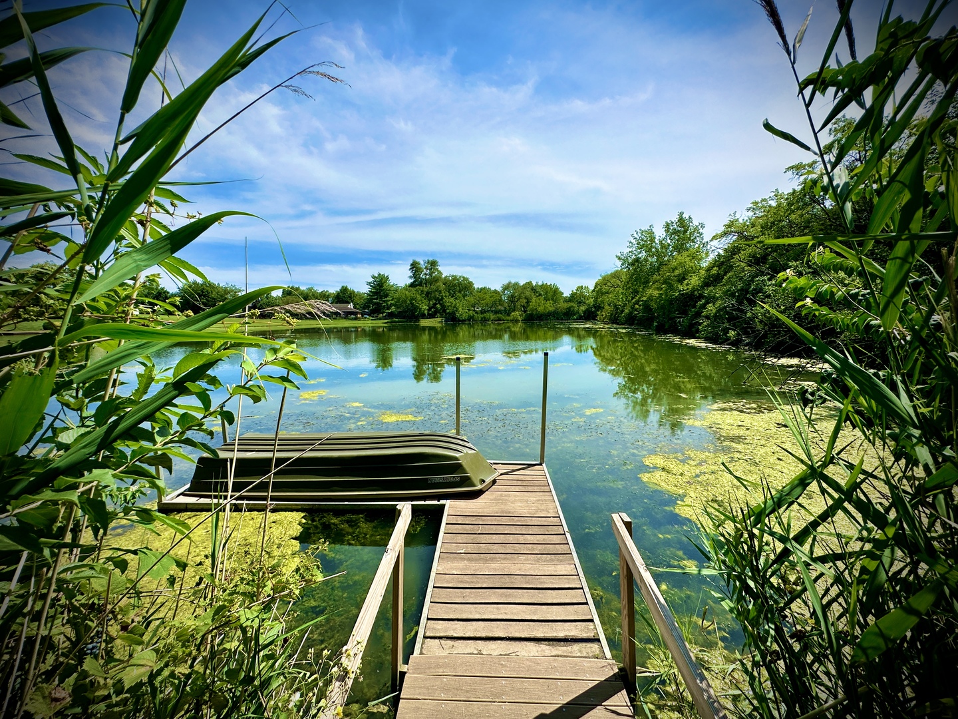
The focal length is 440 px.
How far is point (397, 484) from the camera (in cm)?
409.4
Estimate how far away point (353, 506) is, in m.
4.040
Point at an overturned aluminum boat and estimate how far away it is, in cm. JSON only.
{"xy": [344, 467], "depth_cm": 409.4}
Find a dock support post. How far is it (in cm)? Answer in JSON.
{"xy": [396, 611], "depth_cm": 240.1}
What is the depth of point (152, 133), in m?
1.080
